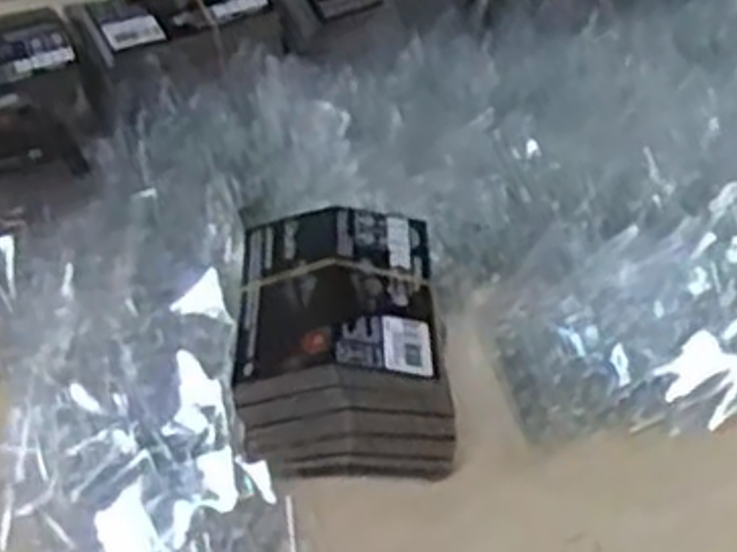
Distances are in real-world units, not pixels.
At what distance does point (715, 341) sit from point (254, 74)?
0.27 m

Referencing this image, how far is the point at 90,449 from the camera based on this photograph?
19.71 inches

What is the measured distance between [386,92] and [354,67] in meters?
0.04

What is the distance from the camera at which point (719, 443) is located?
1.723ft

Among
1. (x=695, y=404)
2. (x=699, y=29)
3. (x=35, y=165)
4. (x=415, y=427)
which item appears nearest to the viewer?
(x=415, y=427)

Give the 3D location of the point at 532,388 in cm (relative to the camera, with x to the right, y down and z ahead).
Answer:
(6.7, 4.6, 54.2)

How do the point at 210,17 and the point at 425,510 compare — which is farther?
the point at 210,17

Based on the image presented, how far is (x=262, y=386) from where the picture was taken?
18.32 inches

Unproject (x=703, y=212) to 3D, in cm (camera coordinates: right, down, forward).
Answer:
(14.6, -2.8, 58.5)

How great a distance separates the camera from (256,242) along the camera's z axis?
0.54 m

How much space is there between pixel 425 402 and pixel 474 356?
0.10 metres

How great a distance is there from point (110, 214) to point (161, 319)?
0.204 feet

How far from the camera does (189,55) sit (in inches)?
27.03

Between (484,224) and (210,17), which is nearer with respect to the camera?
(484,224)

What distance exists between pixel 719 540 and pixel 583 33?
0.30m

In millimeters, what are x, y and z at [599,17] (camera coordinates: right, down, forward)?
(120, -135, 689)

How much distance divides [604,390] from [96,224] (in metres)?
0.23

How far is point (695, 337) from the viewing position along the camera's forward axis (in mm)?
546

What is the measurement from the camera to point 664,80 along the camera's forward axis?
64.6 centimetres

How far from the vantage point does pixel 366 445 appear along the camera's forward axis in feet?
1.60

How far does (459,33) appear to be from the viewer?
70.2 centimetres

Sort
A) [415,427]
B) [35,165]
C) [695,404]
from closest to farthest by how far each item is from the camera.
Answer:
1. [415,427]
2. [695,404]
3. [35,165]

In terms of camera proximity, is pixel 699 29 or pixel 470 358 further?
pixel 699 29
